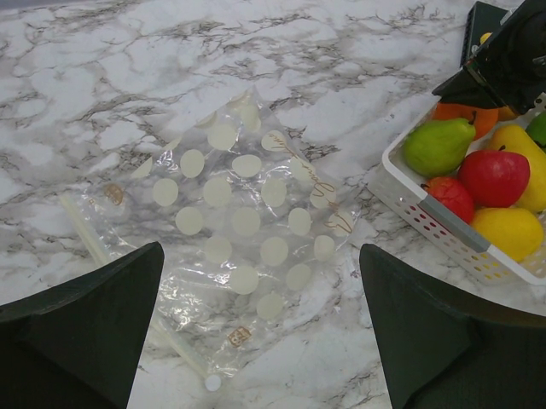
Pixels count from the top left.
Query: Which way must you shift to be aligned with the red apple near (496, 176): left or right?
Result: right
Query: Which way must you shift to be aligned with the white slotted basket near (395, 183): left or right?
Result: right
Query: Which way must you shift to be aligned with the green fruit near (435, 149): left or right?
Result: right
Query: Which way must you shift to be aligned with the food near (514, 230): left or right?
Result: right
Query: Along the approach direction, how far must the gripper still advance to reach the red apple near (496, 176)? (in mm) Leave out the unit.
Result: 182
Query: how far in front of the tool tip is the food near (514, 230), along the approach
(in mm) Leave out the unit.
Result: 129
